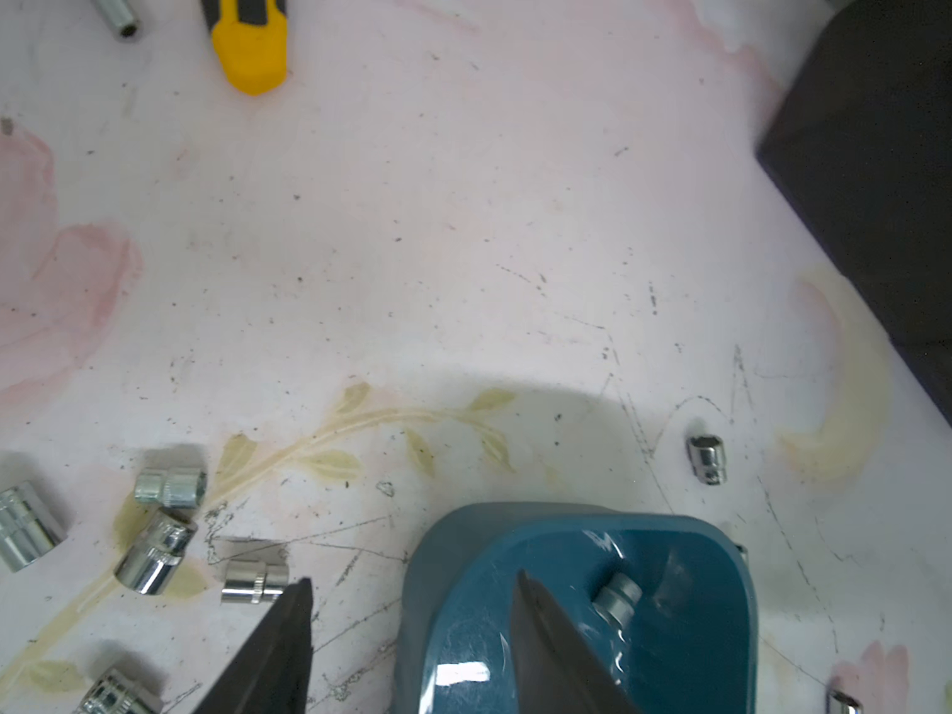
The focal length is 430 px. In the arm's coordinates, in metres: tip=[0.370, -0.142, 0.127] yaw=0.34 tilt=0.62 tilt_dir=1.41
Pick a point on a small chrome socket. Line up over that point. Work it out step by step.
Small chrome socket: pixel (16, 523)
Spot straight below the gripper: (337, 499)
Error right in the image ≈ -0.115 m
Error up in the image ≈ 0.004 m
Image right, in the arm's axes = (cos(yaw), sin(yaw)) = (cos(0.34), sin(0.34)) = (0.943, 0.333)
Image up, in the arm's axes = (-sin(yaw), cos(yaw)) = (-0.333, 0.943)
Move = error right · image right + error up · image up = -0.115 · (0.943, 0.333) + 0.004 · (-0.333, 0.943) = (-0.110, -0.035) m
New position = tip + move = (0.370, -0.142) + (-0.110, -0.035) = (0.260, -0.177) m
Distance to move = √((-0.110)² + (-0.035)²) = 0.115 m
Already lined up (within 0.02 m)? 0.115 ≥ 0.02, so no
